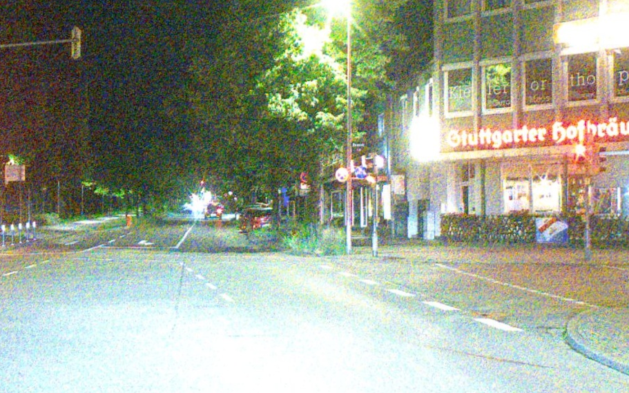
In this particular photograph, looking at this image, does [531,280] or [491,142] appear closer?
[531,280]

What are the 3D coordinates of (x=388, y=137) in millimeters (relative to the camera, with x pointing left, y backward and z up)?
(-3428, -52991, 2636)

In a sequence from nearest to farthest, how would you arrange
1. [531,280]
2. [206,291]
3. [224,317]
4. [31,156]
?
[224,317]
[206,291]
[531,280]
[31,156]

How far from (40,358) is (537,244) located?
29.4 metres

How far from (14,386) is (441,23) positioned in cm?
3398

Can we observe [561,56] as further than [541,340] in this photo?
Yes

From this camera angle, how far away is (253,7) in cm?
4070

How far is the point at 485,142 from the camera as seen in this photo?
39.9 metres

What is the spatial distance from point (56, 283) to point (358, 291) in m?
5.95

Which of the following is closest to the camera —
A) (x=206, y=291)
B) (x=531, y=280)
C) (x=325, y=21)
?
(x=206, y=291)

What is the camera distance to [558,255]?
108ft

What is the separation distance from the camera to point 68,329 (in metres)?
13.6

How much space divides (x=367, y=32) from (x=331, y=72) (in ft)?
15.1

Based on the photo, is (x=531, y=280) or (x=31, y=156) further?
(x=31, y=156)

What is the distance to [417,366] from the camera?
36.2 ft

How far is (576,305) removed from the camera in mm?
18409

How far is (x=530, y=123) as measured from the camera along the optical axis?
1542 inches

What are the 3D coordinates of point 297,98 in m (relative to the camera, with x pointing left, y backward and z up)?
(0.62, -39.12, 3.27)

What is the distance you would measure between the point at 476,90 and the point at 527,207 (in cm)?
466

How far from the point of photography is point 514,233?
4213 centimetres

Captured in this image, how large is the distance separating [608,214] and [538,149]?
10.8 ft

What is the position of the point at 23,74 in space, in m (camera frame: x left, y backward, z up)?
(15.77, -59.27, 6.30)

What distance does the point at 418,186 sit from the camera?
52.4m
